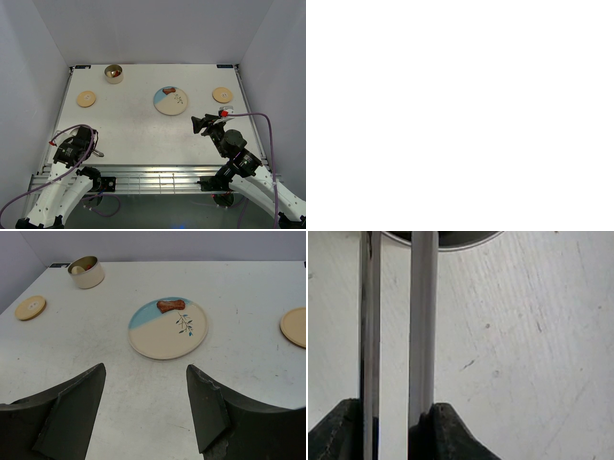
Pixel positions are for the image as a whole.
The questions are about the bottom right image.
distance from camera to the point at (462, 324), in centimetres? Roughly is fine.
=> 30cm
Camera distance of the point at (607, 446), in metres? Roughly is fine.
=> 0.38m
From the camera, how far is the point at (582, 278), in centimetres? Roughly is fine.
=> 33cm
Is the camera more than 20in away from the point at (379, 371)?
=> no
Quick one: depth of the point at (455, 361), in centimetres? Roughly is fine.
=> 30cm
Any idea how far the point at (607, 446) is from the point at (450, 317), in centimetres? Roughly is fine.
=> 19cm
